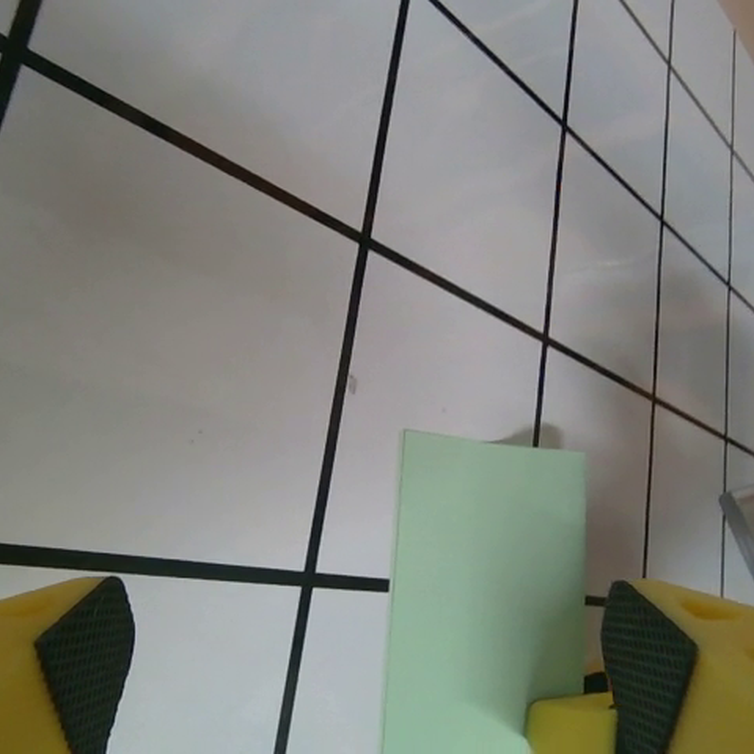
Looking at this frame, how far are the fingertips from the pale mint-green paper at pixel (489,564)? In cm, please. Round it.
14 centimeters
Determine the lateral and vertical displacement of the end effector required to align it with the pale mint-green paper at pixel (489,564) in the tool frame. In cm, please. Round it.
right: 4 centimeters, then down: 8 centimeters
